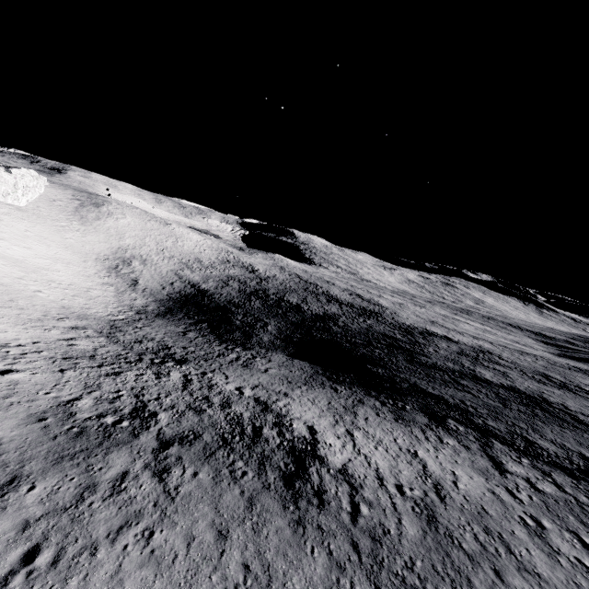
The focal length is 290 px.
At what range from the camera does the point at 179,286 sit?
70.9 meters

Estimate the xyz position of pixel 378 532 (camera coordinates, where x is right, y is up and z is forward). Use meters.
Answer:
(3.32, -9.38, 11.62)

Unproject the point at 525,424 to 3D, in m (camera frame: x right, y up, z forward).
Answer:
(21.33, -12.05, 27.25)

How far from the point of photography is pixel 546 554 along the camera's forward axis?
1226cm

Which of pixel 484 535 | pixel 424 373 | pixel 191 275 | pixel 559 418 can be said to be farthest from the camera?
pixel 191 275

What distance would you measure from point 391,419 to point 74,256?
227 feet

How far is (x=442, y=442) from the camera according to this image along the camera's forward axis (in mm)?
21344

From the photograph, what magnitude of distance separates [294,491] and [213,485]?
3.50 m

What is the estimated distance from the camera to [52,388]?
17.7 m

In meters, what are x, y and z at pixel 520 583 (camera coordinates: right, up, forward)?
(8.10, -10.37, 10.55)

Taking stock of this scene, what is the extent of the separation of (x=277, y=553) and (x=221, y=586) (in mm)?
2116

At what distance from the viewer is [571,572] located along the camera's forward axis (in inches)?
455

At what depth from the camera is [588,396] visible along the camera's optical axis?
1587 inches

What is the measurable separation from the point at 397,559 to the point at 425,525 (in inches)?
113

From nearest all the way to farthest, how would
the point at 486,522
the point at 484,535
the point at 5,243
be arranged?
the point at 484,535 < the point at 486,522 < the point at 5,243

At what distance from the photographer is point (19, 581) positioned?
730cm

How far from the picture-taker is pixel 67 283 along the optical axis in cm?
5034

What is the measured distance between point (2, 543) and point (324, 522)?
1007 cm

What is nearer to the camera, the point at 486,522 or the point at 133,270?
the point at 486,522

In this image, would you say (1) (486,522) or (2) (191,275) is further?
(2) (191,275)

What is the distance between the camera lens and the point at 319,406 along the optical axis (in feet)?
80.9

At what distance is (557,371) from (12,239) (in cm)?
10013

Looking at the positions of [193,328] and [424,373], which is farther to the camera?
[193,328]
